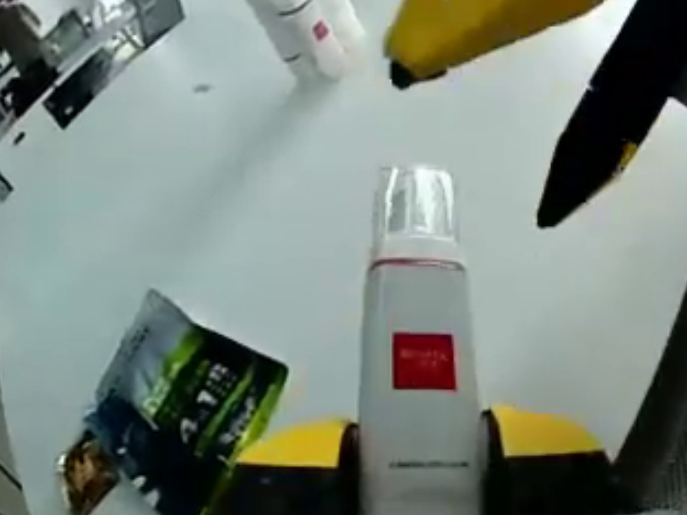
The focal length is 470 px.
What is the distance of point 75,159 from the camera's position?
0.704 m

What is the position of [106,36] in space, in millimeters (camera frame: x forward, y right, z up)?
(2191, -1407, 1186)

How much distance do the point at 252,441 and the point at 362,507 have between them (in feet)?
0.495

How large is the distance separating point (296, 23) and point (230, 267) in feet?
0.712

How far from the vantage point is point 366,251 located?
26.6cm

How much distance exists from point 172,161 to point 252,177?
154 millimetres

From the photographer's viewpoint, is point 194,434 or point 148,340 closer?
point 194,434

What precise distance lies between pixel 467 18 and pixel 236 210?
309 millimetres

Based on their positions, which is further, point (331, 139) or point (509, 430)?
point (331, 139)

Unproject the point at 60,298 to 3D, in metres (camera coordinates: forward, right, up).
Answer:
(0.424, -0.300, -0.050)

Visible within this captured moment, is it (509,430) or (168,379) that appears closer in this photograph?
(509,430)

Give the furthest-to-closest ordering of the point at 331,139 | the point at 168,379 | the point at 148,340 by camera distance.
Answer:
the point at 331,139 > the point at 148,340 > the point at 168,379

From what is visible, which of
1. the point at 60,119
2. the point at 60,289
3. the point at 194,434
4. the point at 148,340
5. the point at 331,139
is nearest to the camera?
the point at 194,434

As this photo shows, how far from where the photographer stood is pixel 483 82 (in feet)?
1.025

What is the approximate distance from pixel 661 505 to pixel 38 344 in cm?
50.6

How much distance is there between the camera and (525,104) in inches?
10.95

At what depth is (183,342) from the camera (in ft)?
0.949

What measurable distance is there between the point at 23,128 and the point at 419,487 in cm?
240.8

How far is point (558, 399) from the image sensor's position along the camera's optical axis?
6.62 inches

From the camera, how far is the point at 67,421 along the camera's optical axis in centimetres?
30.6

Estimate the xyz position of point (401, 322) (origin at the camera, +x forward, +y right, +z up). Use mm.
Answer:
(111, 14, -16)

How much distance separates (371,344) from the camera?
0.111m

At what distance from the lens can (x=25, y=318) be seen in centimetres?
44.7
